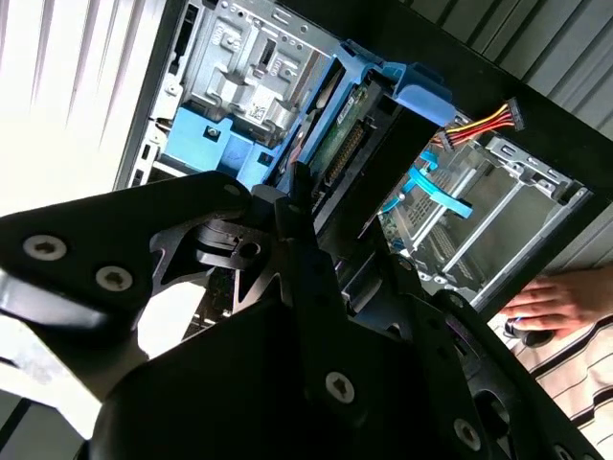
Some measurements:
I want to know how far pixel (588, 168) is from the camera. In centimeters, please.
The scene depth at pixel (588, 168) is 28.6 centimeters.

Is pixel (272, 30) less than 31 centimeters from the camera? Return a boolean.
true

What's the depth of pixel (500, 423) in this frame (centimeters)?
The camera is separated from pixel (500, 423) by 9.6 centimeters.

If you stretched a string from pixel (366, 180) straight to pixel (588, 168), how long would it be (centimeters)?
Pixel (588, 168) lies at a distance from pixel (366, 180) of about 24.9 centimeters.

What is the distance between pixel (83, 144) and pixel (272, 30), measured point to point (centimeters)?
From pixel (83, 144) to pixel (272, 30) it is 31.9 centimeters.

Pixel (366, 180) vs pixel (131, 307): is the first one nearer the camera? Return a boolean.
false

